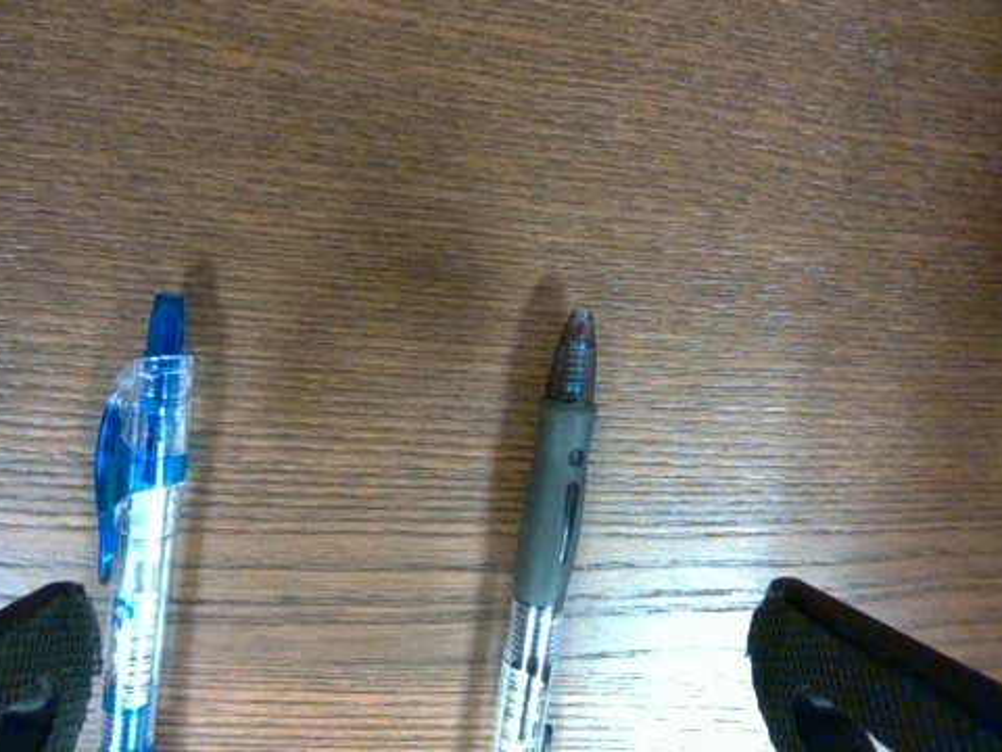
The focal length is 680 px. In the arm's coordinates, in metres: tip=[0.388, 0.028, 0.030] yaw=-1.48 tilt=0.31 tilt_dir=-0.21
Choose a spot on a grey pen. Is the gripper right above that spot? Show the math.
Grey pen: at (560, 491)
Going straight down, the gripper lands at: (412, 515)
Gap right in the image ~ 0.027 m
Gap up in the image ~ 0.008 m
Image right, in the arm's axes = (cos(yaw), sin(yaw)) = (cos(-1.48), sin(-1.48)) = (0.091, -0.996)
Image up, in the arm's axes = (-sin(yaw), cos(yaw)) = (0.996, 0.091)
Move = gap right * image right + gap up * image up = 0.027 * (0.091, -0.996) + 0.008 * (0.996, 0.091) = (0.010, -0.026) m
Goal = tip + move = (0.388, 0.028) + (0.010, -0.026) = (0.398, 0.002) m
Length of the move = sqrt(0.010**2 + (-0.026)**2) = 0.028 m
Lined up (within 0.02 m)? 0.028 >= 0.02, so no
